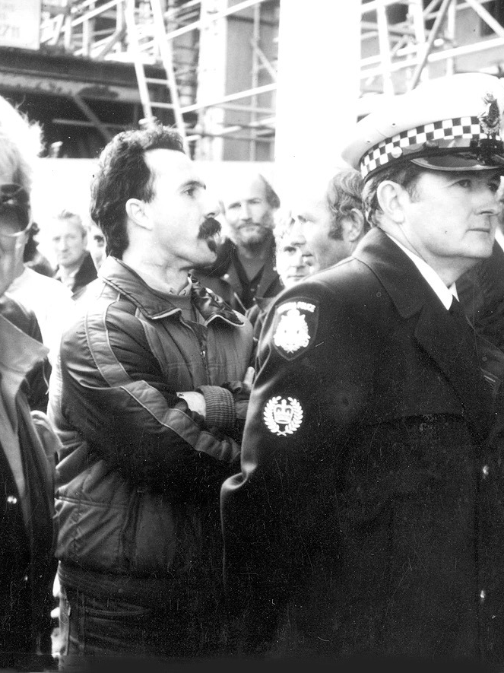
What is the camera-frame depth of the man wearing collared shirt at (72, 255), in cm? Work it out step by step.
Opposite edges: (58, 214), (79, 296)
Real size parallel to the image plane ≈ 37.9 cm
Apparent size = √((79 − 58)² + (296 − 214)²) = 85 px
Focal length ≈ 950 px
Depth = focal length × real size / apparent size = 950 × 37.9 / 85 = 423.6 cm
